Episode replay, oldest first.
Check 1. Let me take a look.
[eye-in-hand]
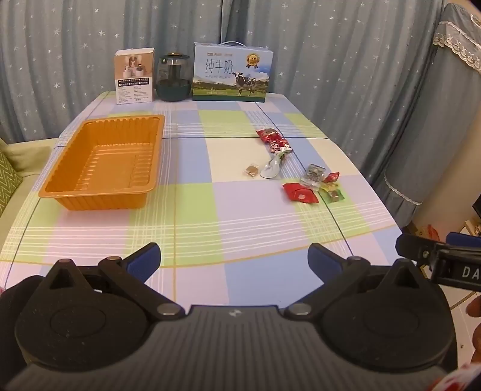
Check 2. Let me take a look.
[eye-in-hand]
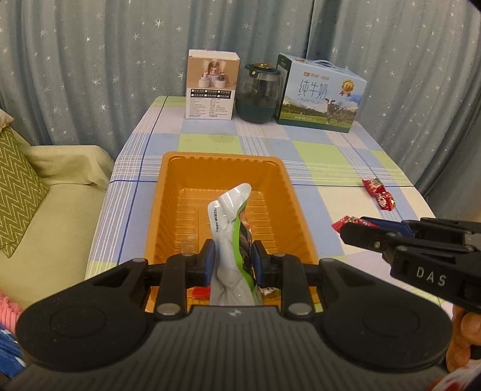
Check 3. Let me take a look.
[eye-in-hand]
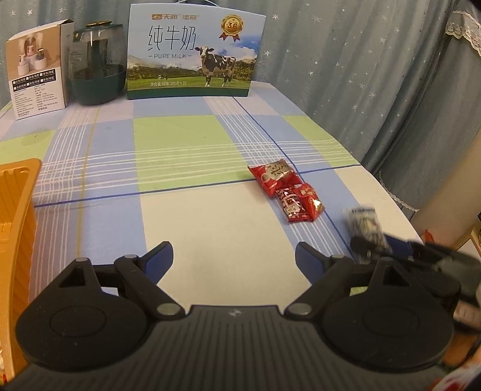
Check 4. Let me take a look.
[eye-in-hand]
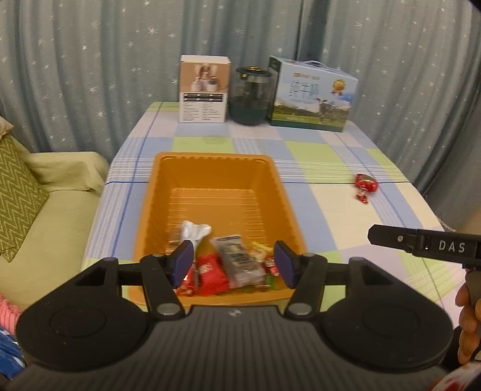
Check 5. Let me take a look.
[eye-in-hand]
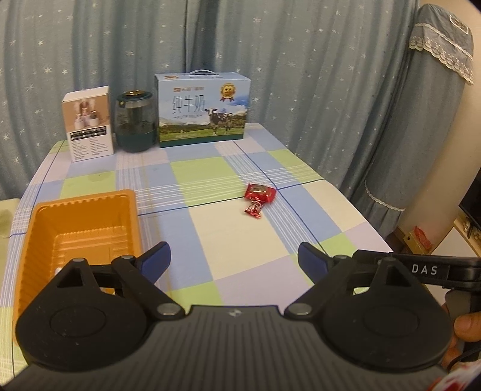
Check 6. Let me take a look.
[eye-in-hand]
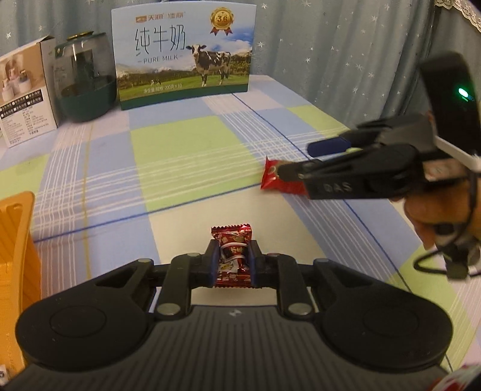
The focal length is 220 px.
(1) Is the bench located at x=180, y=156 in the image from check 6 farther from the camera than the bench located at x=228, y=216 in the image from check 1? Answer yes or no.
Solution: no
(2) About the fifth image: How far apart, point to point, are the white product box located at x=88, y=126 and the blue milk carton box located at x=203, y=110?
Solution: 330 millimetres
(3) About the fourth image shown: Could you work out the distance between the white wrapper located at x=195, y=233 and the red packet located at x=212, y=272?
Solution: 68 millimetres
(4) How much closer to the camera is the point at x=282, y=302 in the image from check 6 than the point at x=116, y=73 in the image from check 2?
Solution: 607 millimetres
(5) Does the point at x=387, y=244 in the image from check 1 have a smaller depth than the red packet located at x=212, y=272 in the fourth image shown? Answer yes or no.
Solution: no
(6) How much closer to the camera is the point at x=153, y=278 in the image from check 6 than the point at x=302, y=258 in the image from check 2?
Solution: 194 millimetres
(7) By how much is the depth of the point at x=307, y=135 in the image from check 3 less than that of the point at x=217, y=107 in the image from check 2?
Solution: 181 millimetres
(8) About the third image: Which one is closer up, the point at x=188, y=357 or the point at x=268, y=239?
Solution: the point at x=188, y=357
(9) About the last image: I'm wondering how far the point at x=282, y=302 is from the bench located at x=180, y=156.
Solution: 249 millimetres
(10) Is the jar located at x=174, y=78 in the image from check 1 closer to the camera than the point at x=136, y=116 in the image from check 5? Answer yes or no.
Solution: no
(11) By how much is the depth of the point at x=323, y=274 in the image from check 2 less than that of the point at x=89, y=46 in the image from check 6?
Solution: 176 millimetres
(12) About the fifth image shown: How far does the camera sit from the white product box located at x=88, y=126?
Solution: 494 millimetres
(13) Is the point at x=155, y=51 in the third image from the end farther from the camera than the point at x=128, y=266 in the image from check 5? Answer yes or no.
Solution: yes
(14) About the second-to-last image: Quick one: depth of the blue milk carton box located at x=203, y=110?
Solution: 616 millimetres
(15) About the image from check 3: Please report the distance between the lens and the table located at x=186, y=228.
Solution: 222 millimetres
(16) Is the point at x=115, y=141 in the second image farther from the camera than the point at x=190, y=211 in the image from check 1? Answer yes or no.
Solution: yes
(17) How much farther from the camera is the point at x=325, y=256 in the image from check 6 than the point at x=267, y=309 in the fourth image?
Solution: 139 millimetres
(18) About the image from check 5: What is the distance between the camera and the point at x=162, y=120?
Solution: 583 millimetres
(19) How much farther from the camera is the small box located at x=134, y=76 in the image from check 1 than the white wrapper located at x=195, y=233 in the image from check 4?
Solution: 309 millimetres
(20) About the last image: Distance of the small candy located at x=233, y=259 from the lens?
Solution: 144 millimetres
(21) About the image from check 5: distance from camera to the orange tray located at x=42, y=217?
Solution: 299 millimetres
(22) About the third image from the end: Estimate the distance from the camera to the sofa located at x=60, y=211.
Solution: 708 millimetres
